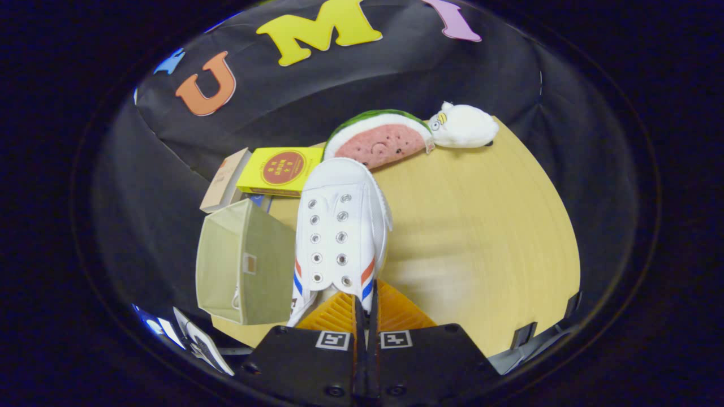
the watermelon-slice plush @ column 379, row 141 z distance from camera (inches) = 15.4
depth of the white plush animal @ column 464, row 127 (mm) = 357
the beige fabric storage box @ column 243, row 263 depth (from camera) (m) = 0.246
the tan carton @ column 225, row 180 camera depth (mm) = 469
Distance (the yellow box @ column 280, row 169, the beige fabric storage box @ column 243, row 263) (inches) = 12.5
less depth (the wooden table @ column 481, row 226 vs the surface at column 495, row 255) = surface at column 495, row 255
